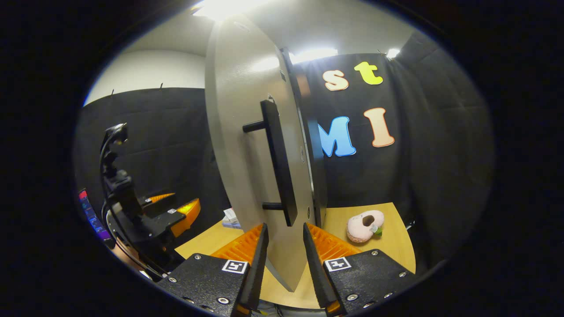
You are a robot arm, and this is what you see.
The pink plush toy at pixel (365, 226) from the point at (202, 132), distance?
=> That's roughly 115.9 centimeters.
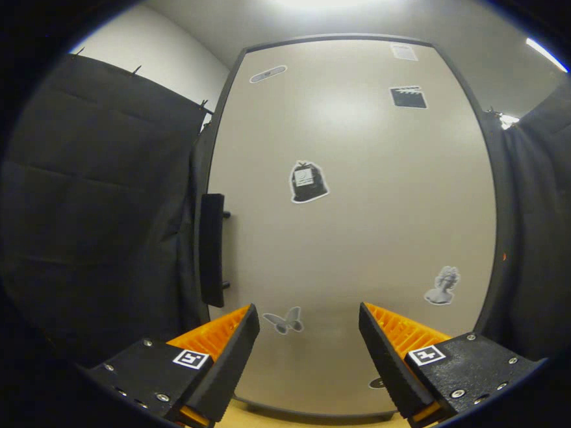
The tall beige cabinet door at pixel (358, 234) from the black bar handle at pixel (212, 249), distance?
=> That's roughly 15.0 centimeters.
